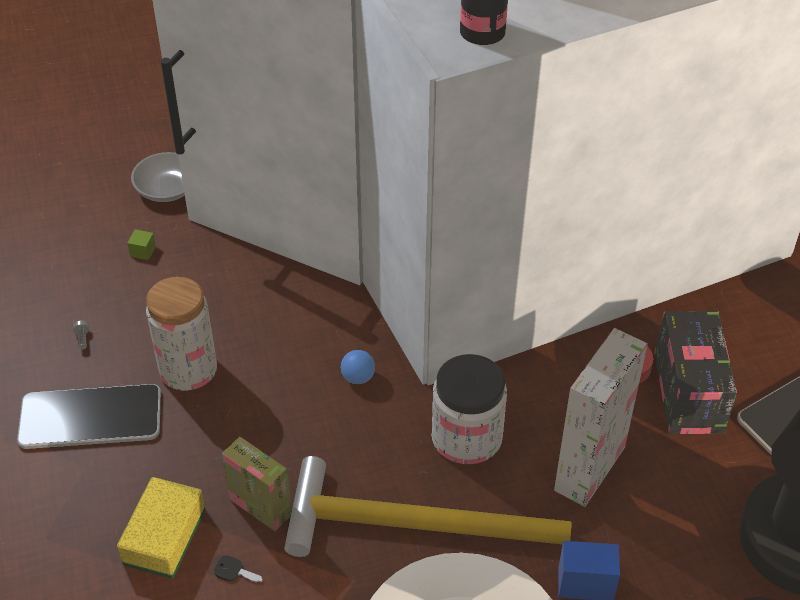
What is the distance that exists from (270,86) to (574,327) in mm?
460

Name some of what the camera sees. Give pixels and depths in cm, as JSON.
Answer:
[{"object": "jar", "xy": [181, 333], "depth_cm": 146.1}, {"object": "key", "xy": [233, 570], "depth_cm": 138.2}]

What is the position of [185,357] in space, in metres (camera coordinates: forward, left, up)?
(1.492, 0.241, -0.065)

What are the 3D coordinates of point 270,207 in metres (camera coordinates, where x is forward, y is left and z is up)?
(1.626, 0.158, 0.113)

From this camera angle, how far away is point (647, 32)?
1.28 meters

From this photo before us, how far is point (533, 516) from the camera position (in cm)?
143.0

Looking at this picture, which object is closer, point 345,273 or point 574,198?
point 574,198

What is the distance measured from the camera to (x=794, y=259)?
1.68 m

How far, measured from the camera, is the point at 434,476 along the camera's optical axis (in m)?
1.46

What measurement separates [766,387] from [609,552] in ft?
1.10

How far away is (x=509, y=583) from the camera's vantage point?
1.36 m

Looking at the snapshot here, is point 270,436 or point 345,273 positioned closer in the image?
point 270,436

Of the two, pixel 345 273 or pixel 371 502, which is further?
pixel 345 273

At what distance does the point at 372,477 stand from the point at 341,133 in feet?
1.25

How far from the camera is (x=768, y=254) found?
1.66 m

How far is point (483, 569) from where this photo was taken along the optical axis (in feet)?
4.50

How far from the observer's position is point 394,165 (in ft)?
4.56

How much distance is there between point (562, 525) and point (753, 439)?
26.3cm
